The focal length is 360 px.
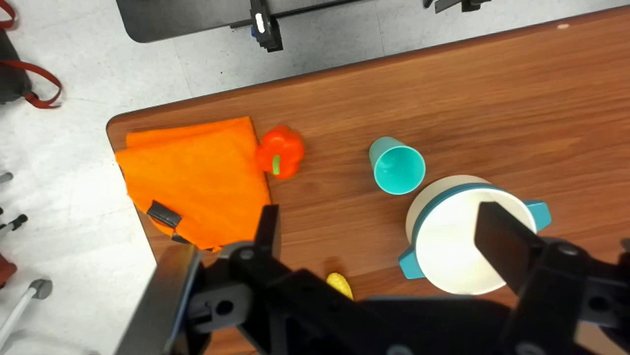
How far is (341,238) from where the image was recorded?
0.45 metres

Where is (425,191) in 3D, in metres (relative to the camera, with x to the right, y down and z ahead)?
(0.128, 0.014, 0.420)

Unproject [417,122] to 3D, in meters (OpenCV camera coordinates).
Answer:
(0.114, -0.063, 0.404)

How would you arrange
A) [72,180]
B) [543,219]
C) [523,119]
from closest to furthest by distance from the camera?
1. [543,219]
2. [523,119]
3. [72,180]

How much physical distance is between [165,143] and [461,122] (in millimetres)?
328

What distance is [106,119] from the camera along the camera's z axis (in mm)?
1134

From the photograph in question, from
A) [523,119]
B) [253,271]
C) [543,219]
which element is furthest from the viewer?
[523,119]

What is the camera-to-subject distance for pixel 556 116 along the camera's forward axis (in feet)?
1.32

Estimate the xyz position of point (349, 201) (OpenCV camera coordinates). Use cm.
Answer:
(4.0, 2.7, 43.5)

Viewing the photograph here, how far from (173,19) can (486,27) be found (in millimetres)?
929

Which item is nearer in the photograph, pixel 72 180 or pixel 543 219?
pixel 543 219

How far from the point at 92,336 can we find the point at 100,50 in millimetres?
1067

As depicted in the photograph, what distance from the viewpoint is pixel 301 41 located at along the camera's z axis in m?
1.05

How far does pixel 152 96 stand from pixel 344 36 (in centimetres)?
61.0

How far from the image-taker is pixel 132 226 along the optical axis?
1.25m

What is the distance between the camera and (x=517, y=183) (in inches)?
16.86

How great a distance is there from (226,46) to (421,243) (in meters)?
0.90

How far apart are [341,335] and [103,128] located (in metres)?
1.28

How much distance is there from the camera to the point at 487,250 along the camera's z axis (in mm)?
151

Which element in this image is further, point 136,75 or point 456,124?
point 136,75

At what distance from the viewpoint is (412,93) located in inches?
15.53

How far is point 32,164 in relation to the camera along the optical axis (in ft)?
3.88

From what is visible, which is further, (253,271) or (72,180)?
(72,180)
